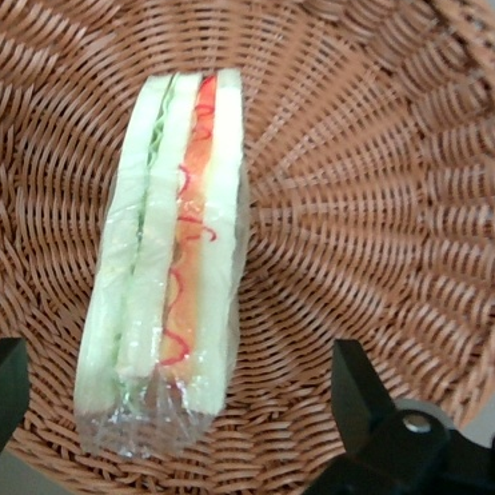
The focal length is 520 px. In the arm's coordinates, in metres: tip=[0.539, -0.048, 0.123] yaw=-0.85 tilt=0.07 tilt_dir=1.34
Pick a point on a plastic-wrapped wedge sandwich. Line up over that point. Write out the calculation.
Plastic-wrapped wedge sandwich: pixel (158, 348)
Going straight down, the gripper lands at: (184, 343)
Error right in the picture ~ -0.008 m
Error up in the picture ~ -0.002 m
Picture right, in the arm's axes = (cos(yaw), sin(yaw)) = (cos(-0.85), sin(-0.85)) = (0.660, -0.751)
Picture up, in the arm's axes = (-sin(yaw), cos(yaw)) = (0.751, 0.660)
Move = error right * picture right + error up * picture up = -0.008 * (0.660, -0.751) + (-0.002) * (0.751, 0.660) = (-0.007, 0.005) m
New position = tip + move = (0.539, -0.048) + (-0.007, 0.005) = (0.532, -0.043) m
Distance to move = sqrt((-0.007)**2 + 0.005**2) = 0.009 m
Lined up before the move (within 0.02 m)? 0.009 < 0.02, so yes
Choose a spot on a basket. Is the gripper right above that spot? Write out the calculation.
Basket: pixel (400, 175)
Going straight down, the gripper lands at: (184, 343)
Error right in the picture ~ 0.100 m
Error up in the picture ~ 0.043 m
Picture right, in the arm's axes = (cos(yaw), sin(yaw)) = (cos(-0.85), sin(-0.85)) = (0.660, -0.751)
Picture up, in the arm's axes = (-sin(yaw), cos(yaw)) = (0.751, 0.660)
Move = error right * picture right + error up * picture up = 0.100 * (0.660, -0.751) + 0.043 * (0.751, 0.660) = (0.098, -0.047) m
New position = tip + move = (0.539, -0.048) + (0.098, -0.047) = (0.637, -0.095) m
Distance to move = sqrt(0.098**2 + (-0.047)**2) = 0.109 m
Lined up (within 0.02 m)? 0.109 >= 0.02, so no
